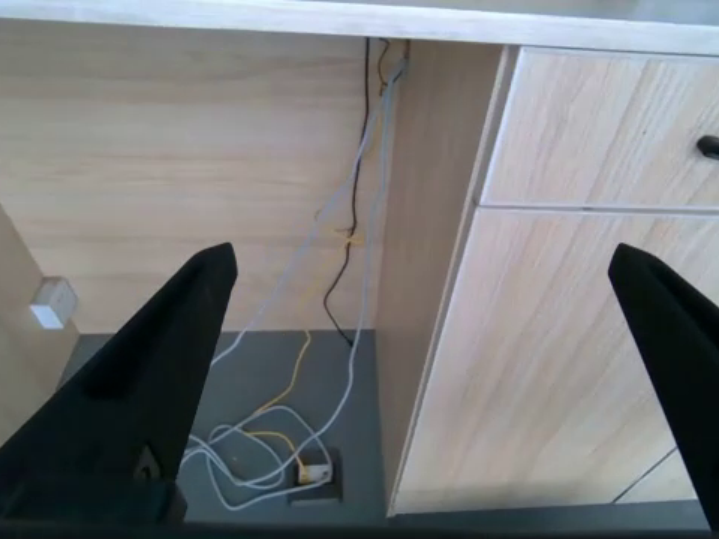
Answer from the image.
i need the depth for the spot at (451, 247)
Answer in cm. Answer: 46.7 centimetres
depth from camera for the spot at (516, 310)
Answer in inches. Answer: 17.8 inches
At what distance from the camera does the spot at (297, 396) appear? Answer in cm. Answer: 118.4 centimetres
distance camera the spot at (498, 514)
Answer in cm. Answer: 90.8 centimetres
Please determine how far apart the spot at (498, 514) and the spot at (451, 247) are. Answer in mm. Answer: 675 millimetres
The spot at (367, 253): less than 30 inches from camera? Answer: no
